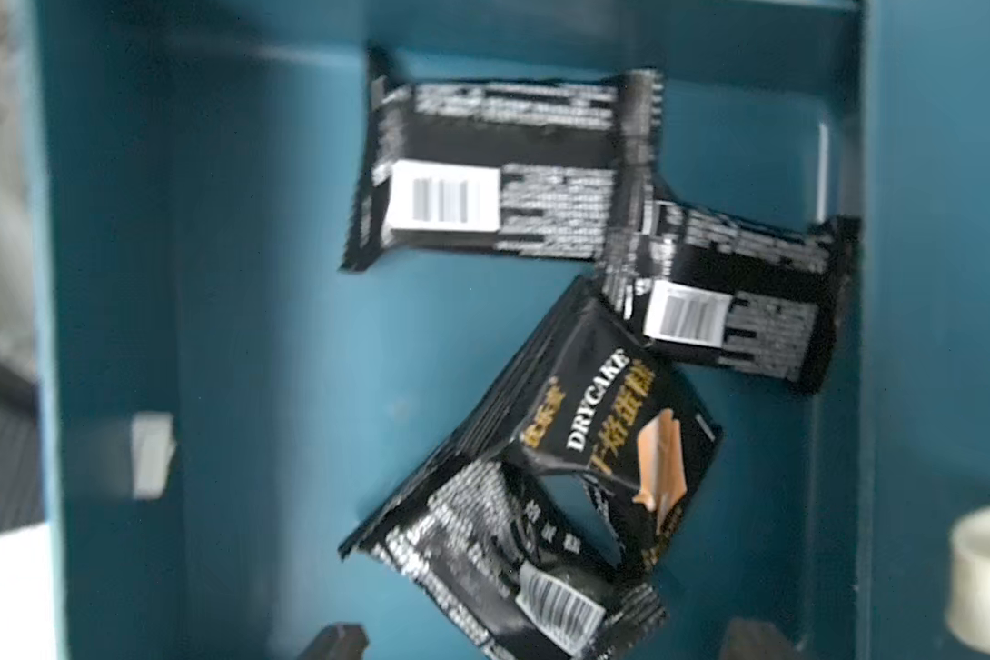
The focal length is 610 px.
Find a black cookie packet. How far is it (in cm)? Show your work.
Pixel: (491, 161)
Edge pixels: (362, 159), (616, 180)
Size in pixels = sqrt((616 - 362)^2 + (180 - 159)^2) = 255 px
True size ≈ 6.8 cm
Distance = focal length * true size / size in pixels = 610 * 6.8 / 255 = 16.3 cm
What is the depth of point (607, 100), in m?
0.169
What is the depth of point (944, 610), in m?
0.110
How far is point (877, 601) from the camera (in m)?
0.124
